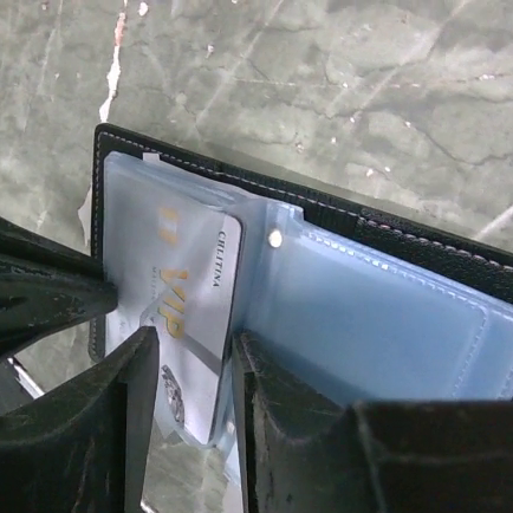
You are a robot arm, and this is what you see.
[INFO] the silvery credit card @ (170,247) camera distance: 15 centimeters
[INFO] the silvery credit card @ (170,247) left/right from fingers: left 1 centimeter
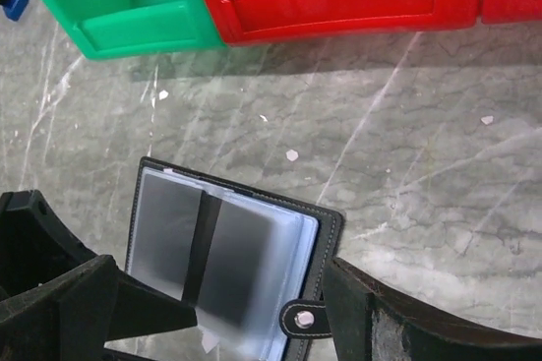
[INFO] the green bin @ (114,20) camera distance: 24 centimeters
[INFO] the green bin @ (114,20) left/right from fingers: left 7 centimeters
